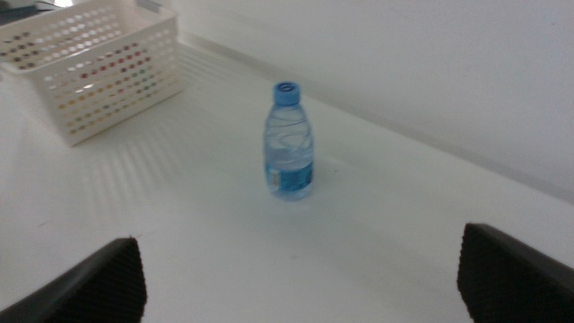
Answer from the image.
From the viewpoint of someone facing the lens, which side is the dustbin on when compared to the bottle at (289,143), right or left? right
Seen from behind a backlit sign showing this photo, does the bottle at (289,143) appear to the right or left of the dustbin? left
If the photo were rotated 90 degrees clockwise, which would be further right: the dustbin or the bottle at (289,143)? the dustbin
